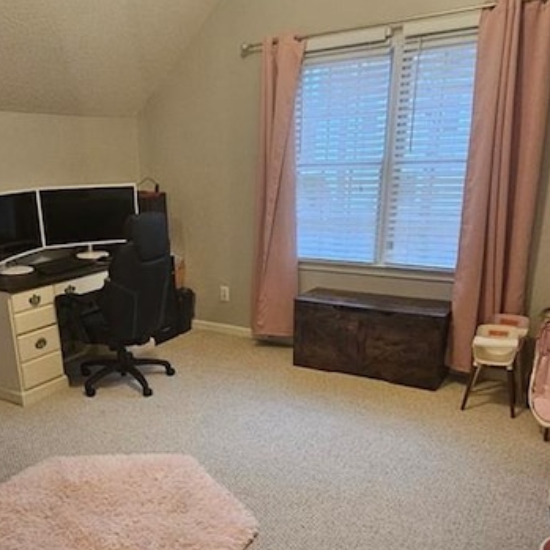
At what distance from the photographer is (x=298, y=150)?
370cm

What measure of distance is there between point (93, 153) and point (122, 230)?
0.70 metres

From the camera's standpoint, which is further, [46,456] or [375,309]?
[375,309]

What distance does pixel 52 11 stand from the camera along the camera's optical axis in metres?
2.92

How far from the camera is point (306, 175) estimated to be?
374 centimetres

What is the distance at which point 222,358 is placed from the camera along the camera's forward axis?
3667mm

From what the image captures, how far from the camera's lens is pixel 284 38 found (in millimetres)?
3556

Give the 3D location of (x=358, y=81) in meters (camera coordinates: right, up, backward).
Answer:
(0.47, 1.12, -3.52)

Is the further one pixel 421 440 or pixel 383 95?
pixel 383 95

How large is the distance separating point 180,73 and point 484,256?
95.3 inches

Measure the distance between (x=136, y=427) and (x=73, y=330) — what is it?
0.81 meters

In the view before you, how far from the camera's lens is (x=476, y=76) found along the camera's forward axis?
10.2ft

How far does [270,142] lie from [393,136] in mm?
744

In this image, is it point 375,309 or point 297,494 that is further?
point 375,309

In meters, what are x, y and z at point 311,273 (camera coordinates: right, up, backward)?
(0.23, -0.01, -3.82)

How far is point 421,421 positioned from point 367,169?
158cm

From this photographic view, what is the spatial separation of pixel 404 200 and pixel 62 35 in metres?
2.19

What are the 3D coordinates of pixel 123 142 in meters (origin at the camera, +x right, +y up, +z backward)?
(-1.18, 1.00, -4.24)

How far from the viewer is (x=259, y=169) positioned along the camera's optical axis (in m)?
3.73

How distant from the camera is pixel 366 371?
3.37 m

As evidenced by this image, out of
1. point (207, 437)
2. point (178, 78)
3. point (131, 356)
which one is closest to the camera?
point (207, 437)

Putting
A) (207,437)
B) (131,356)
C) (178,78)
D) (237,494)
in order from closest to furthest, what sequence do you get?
1. (237,494)
2. (207,437)
3. (131,356)
4. (178,78)

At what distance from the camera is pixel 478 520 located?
203 cm
